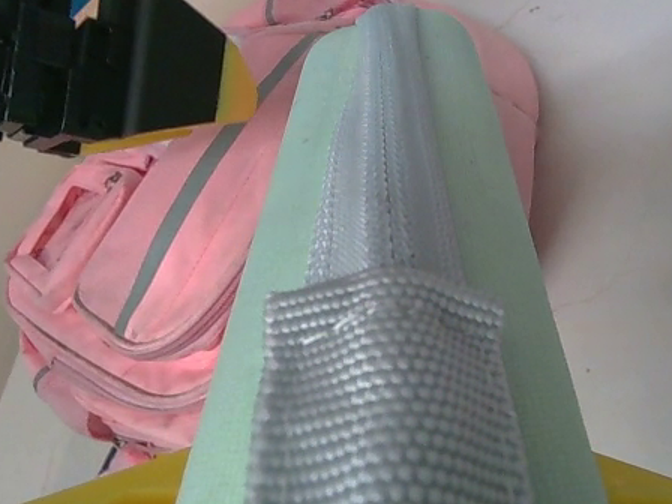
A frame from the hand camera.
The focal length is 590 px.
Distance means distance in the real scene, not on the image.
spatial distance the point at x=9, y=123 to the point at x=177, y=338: 124 mm.
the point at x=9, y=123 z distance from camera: 223 mm.
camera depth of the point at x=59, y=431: 585 mm.
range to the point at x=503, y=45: 340 mm.
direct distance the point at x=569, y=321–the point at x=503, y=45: 173 mm.
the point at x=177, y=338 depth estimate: 298 mm.
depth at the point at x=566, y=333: 261 mm.
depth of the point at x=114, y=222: 394 mm.
